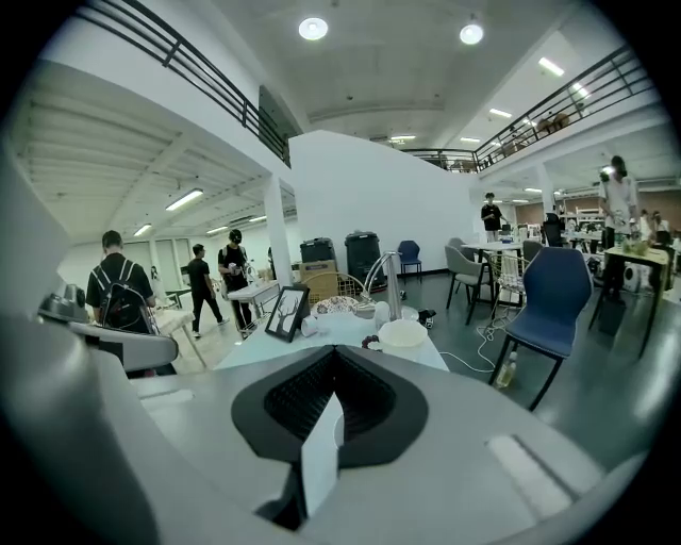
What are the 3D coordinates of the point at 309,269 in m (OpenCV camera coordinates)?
(-0.499, 0.010, 2.684)

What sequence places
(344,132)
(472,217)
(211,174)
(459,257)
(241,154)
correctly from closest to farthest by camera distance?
1. (459,257)
2. (241,154)
3. (211,174)
4. (472,217)
5. (344,132)

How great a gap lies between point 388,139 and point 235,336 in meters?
6.311

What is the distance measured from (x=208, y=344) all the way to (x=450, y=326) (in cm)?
325.6

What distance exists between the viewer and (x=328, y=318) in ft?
1.987

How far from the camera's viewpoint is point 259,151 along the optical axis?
2.096 metres

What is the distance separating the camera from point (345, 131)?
4.102 m

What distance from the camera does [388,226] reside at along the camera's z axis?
3.090 meters

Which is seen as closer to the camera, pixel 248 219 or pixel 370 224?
pixel 370 224

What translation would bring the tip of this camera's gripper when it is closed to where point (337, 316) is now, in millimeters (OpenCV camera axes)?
(3, 140, 533)

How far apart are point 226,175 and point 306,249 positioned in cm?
225.6

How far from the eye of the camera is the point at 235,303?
2.048 meters

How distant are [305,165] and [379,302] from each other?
12.092 feet

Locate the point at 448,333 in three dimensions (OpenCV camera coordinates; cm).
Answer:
(109.1, 64.1, 135.9)

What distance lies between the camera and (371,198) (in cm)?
305.4

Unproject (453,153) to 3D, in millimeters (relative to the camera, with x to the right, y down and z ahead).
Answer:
(3426, -3440, 3576)

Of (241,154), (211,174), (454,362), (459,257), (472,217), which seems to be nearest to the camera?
(454,362)

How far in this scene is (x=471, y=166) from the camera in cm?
342.7

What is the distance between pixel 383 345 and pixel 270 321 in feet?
1.486

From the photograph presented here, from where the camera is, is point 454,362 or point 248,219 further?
point 248,219

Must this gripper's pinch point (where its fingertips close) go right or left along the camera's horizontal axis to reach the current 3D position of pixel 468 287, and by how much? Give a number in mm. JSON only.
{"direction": "right", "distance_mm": 1640}

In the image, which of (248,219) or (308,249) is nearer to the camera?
(308,249)

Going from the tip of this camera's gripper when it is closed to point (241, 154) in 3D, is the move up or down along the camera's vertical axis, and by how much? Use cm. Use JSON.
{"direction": "up", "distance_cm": 165.1}

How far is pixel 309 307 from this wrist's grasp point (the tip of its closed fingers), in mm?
508

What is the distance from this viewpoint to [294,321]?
0.528 meters

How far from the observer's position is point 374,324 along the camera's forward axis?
0.543m

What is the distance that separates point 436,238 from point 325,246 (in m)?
2.278
